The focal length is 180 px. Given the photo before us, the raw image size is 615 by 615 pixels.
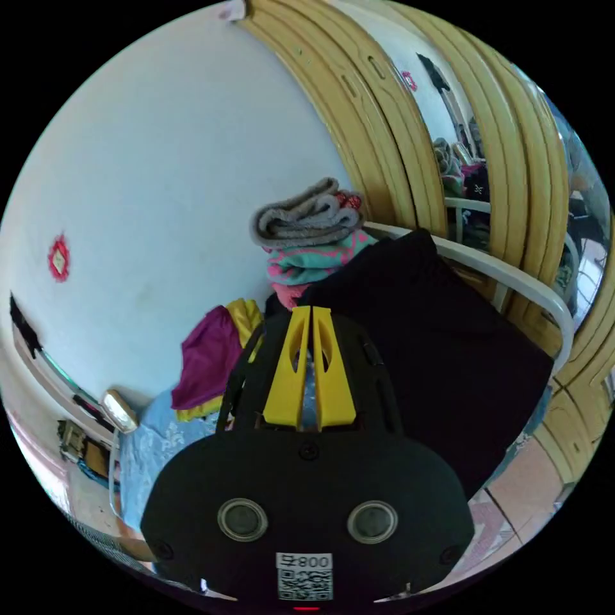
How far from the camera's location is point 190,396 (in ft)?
1.74
